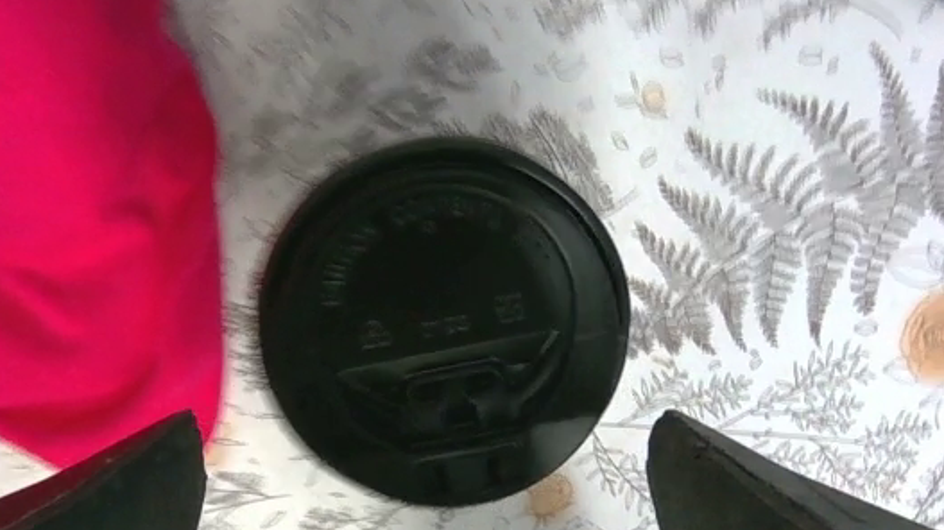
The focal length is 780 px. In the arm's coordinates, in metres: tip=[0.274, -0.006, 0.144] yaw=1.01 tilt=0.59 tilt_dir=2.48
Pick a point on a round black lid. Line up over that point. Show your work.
Round black lid: at (445, 307)
Where the gripper would land: (417, 379)
Offset right in the image ≈ 0.007 m
Offset up in the image ≈ 0.017 m
Image right, in the arm's axes = (cos(yaw), sin(yaw)) = (cos(1.01), sin(1.01)) = (0.532, 0.847)
Image up, in the arm's axes = (-sin(yaw), cos(yaw)) = (-0.847, 0.532)
Move = offset right * image right + offset up * image up = 0.007 * (0.532, 0.847) + 0.017 * (-0.847, 0.532) = (-0.011, 0.015) m
Target = tip + move = (0.274, -0.006) + (-0.011, 0.015) = (0.263, 0.009) m
Length of the move = sqrt((-0.011)^2 + 0.015^2) = 0.019 m
Lined up already (within 0.02 m)? 0.019 < 0.02, so yes
